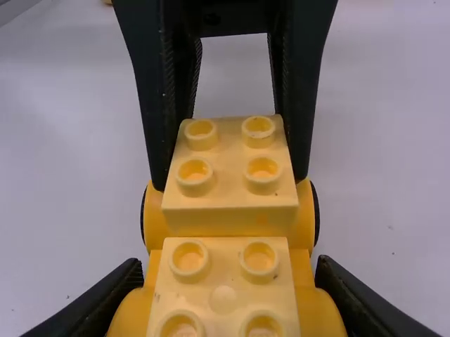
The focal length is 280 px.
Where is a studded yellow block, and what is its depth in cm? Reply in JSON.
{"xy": [222, 287], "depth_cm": 6.3}
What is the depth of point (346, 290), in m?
0.069
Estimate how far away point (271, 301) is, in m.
0.060
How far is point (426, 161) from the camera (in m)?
0.140
